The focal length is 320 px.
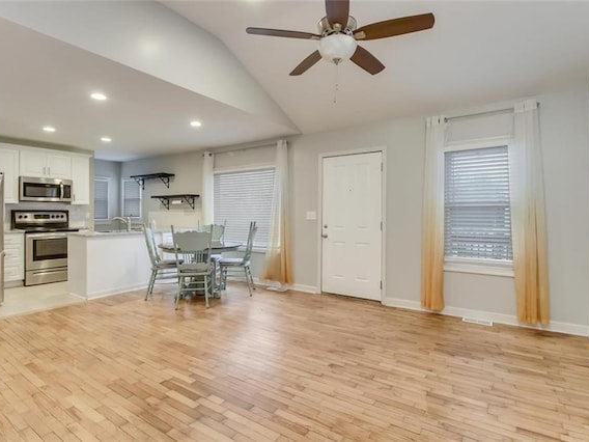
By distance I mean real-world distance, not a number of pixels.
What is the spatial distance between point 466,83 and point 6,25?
12.6ft

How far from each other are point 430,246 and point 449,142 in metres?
1.24

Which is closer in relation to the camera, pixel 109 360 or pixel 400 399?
pixel 400 399

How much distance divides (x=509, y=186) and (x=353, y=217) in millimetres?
1892

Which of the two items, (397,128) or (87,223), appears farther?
(87,223)

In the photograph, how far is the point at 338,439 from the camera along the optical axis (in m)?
1.66

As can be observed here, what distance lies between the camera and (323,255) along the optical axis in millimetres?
4813

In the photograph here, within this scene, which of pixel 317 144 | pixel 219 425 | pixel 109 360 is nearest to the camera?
pixel 219 425

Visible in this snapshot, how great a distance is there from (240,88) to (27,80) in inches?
77.6

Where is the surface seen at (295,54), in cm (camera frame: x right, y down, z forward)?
(1, -177, 342)

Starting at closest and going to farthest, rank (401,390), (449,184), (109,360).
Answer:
(401,390), (109,360), (449,184)

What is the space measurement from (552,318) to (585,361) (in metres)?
0.74

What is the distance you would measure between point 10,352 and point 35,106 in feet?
8.59

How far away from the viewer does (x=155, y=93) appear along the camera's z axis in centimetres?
330

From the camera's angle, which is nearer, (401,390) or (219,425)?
(219,425)

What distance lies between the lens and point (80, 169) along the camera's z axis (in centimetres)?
609

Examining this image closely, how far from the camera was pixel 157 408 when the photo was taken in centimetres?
196

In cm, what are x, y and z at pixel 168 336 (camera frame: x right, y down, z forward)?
(-119, 110, 309)

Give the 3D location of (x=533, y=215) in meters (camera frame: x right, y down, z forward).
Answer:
(2.40, -0.06, 3.16)

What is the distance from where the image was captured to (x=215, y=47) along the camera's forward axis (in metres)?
3.44

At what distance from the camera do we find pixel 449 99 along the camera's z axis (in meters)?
3.57

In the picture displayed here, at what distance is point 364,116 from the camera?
165 inches

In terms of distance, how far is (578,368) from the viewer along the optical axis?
2.41 m
